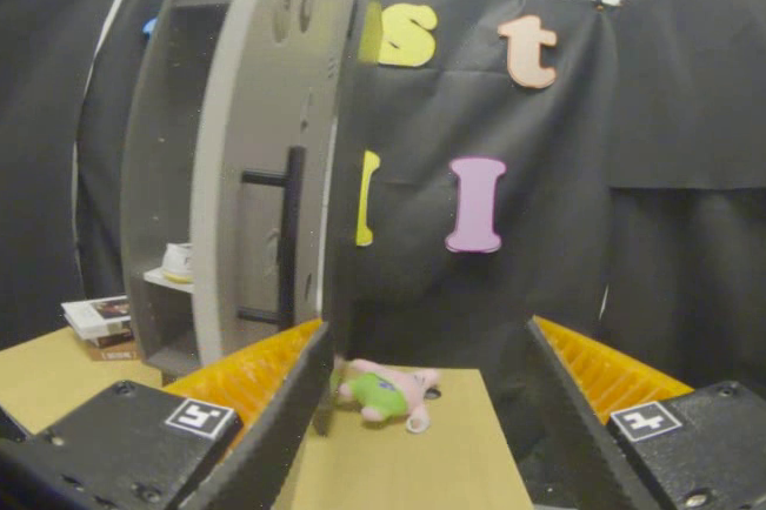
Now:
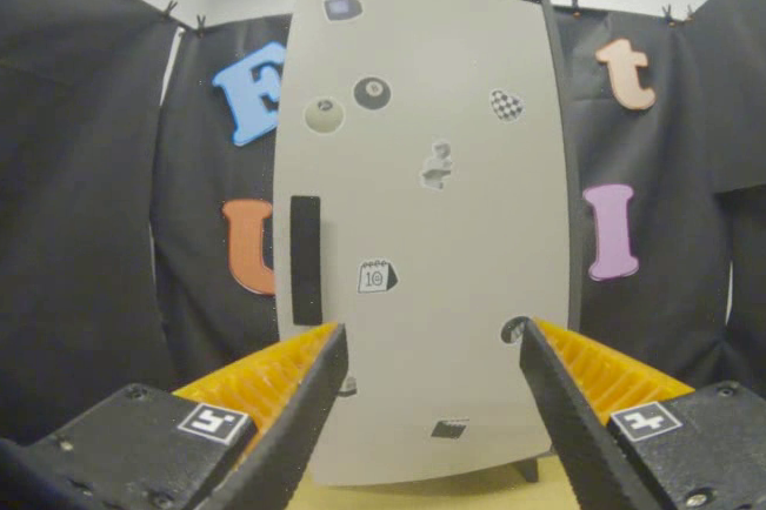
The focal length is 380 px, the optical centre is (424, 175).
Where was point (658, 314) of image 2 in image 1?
[521, 298]
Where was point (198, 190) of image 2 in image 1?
[119, 125]
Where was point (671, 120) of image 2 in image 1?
[569, 103]
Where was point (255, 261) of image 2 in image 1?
hidden
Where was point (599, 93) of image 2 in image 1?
[492, 66]
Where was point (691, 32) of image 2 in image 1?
[617, 18]
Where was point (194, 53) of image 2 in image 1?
[135, 2]
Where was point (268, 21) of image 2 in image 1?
out of view
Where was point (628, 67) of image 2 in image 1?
[532, 44]
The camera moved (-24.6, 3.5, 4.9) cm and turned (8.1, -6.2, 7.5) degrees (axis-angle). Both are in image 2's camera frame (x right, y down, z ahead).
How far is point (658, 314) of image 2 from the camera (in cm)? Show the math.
Same point in image 1: (521, 298)
Lens distortion: too large to triangulate
Depth ≈ 92.1 cm
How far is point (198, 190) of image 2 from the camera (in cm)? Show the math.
Same point in image 1: (119, 125)
Lens distortion: too large to triangulate
Depth ≈ 99.9 cm
